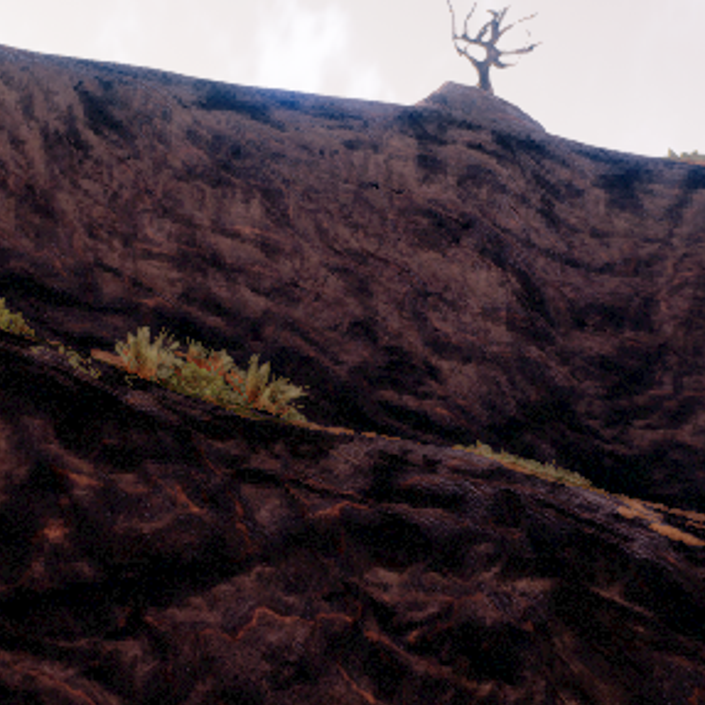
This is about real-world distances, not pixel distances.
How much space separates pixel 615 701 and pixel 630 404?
239 inches

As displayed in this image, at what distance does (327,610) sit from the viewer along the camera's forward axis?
372 cm

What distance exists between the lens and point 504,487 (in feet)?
17.1

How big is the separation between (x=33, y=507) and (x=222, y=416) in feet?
5.43

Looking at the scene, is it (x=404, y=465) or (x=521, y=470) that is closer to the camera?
(x=404, y=465)

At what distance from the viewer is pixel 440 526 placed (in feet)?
15.0

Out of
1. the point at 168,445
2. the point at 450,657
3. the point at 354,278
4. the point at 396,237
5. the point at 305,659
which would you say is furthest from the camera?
the point at 396,237

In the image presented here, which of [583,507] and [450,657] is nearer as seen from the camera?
[450,657]

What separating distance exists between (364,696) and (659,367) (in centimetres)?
758

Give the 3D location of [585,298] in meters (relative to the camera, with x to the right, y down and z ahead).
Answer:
(2.98, -0.67, 10.65)

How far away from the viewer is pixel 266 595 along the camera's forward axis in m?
3.65

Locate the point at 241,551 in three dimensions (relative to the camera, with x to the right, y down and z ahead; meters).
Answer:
(-0.55, 0.99, 3.81)

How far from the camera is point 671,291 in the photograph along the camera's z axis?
35.5 feet

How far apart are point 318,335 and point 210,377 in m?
2.27

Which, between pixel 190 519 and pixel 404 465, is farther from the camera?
pixel 404 465

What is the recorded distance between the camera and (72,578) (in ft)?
10.6

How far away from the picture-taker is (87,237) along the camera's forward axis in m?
7.53

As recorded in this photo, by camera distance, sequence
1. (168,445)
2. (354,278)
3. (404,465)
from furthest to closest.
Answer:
(354,278)
(404,465)
(168,445)

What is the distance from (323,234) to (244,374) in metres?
3.06

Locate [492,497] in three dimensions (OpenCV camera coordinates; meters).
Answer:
(0.86, 0.92, 5.03)

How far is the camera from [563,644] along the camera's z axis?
4053 mm

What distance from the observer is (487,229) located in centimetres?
1046

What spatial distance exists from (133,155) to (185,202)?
75 centimetres
